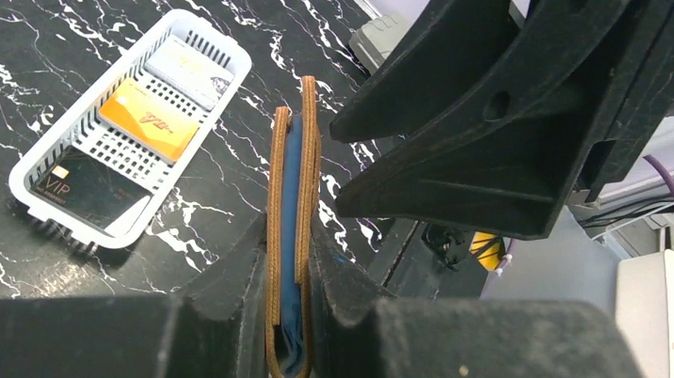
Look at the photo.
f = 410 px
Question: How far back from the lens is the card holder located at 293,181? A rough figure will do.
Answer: The card holder located at 293,181 sits about 0.11 meters away.

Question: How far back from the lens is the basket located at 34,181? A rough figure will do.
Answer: The basket located at 34,181 sits about 0.34 meters away.

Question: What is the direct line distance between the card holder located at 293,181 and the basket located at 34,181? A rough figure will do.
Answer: Roughly 0.32 meters.

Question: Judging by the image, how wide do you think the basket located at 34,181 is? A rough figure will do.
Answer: Somewhere near 0.11 meters.

